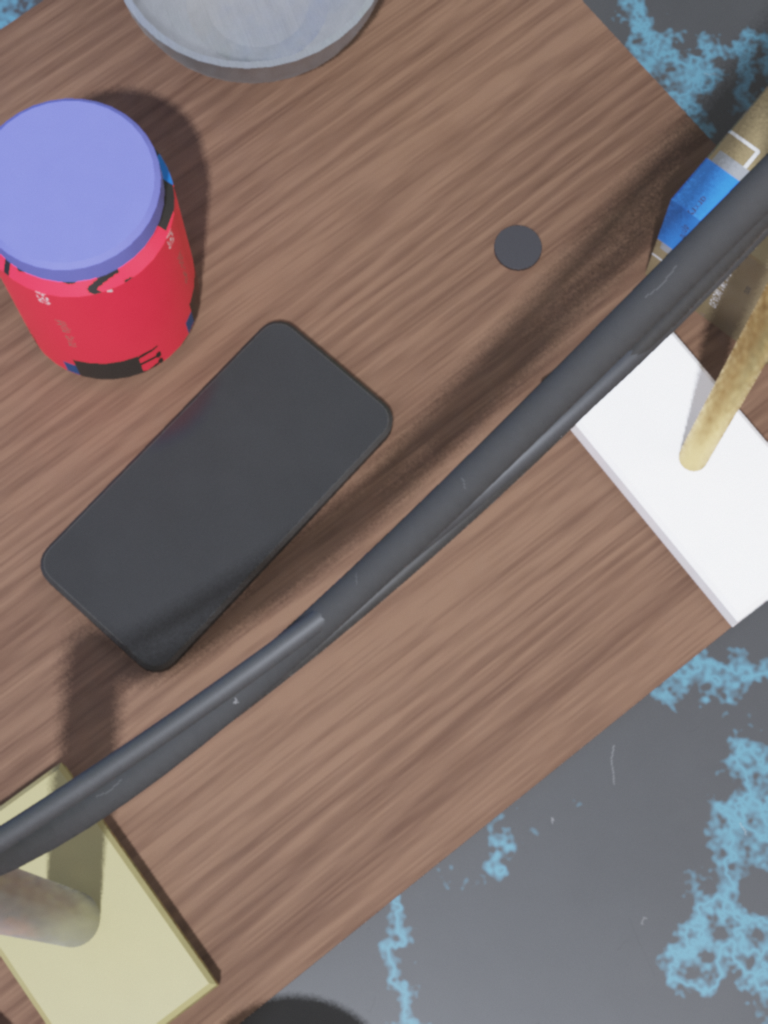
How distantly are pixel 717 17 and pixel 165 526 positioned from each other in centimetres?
33.4

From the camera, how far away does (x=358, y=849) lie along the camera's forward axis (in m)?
0.691

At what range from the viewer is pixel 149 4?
76.6 cm

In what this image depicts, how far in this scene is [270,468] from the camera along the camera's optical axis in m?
0.724

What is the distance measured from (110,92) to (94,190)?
154 mm

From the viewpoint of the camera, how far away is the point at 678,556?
71.6cm

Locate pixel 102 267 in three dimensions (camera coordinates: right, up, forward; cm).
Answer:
(-10.1, 8.8, 64.0)

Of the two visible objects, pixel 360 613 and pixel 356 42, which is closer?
pixel 360 613

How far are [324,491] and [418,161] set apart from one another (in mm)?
156

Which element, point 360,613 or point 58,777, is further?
point 58,777

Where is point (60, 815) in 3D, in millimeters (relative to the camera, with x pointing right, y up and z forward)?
(-92, -86, 507)

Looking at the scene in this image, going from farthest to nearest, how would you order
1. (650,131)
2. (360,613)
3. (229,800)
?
(650,131)
(229,800)
(360,613)

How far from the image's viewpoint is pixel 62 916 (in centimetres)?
59.5

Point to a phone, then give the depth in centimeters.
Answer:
(216, 496), 72.1 centimeters

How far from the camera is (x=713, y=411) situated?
650 millimetres

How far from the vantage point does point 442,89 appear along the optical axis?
77.9 centimetres

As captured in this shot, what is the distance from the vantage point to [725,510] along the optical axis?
0.712m

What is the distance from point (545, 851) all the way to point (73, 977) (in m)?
0.186

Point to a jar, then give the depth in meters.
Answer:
[93,239], 0.636 meters
